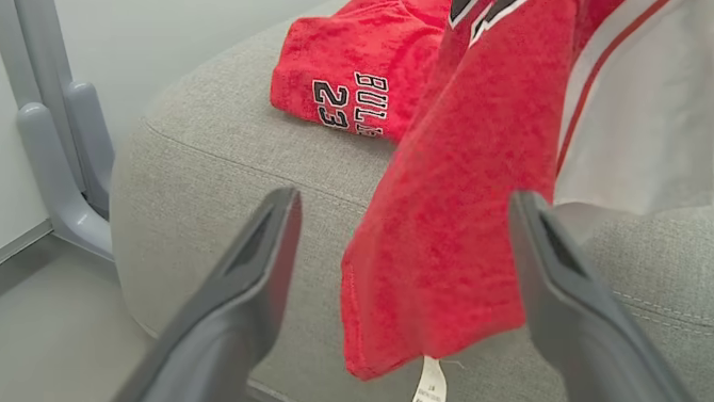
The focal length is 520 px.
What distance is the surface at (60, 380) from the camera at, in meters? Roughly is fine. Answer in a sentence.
The estimated depth of the surface at (60, 380) from the camera is 0.60 meters.
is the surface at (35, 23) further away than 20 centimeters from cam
yes
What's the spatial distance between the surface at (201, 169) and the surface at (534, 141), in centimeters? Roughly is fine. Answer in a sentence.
A string stretched from the surface at (201, 169) to the surface at (534, 141) would measure 30 centimeters.
